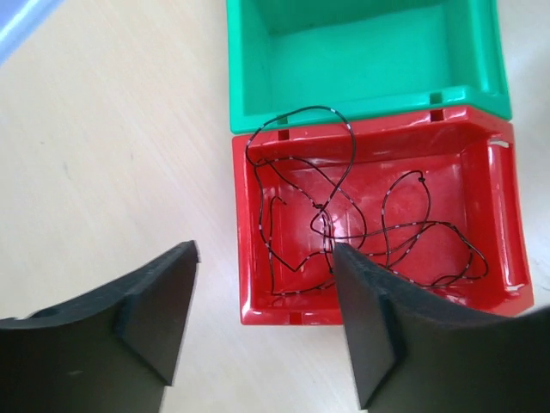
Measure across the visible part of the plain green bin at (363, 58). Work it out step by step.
Physical size ~ 17.9 cm
Opposite edges: (229, 66), (502, 58)
Apparent size = sqrt((502 - 229)**2 + (66 - 58)**2) = 273 px
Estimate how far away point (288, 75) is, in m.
0.290
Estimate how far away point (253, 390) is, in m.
0.280
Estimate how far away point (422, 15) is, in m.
0.266
